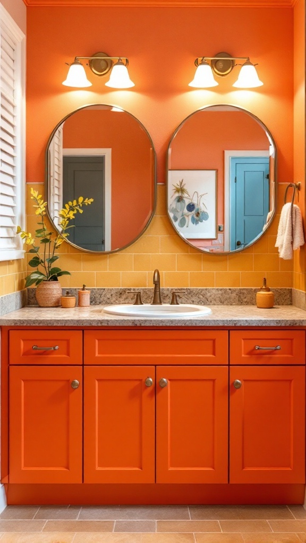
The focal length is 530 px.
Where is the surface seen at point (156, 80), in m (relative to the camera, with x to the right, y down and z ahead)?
(0.02, -1.14, 3.19)

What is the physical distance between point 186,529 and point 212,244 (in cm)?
155

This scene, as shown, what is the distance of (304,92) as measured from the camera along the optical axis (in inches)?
115

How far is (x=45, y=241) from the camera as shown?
3098mm

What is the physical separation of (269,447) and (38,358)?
48.4 inches

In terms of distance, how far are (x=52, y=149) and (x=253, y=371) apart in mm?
1737

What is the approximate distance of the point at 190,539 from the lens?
2375mm

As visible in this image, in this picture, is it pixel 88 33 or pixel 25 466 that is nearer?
pixel 25 466

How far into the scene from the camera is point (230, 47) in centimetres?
319

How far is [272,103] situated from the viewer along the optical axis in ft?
10.4

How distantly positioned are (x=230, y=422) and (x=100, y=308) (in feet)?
3.15

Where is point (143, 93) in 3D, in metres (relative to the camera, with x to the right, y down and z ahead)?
(-0.06, -1.07, 3.18)

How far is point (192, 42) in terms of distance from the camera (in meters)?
3.19

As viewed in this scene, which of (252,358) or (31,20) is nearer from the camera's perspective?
(252,358)

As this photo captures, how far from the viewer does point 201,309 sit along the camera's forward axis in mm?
2861

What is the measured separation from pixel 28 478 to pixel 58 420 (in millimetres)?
321

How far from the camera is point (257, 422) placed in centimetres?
264

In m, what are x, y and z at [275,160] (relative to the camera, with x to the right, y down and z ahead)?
(0.73, -0.66, 3.17)

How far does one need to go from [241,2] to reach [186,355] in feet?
6.91

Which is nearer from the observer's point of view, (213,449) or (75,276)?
(213,449)

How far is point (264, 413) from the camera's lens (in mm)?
2641
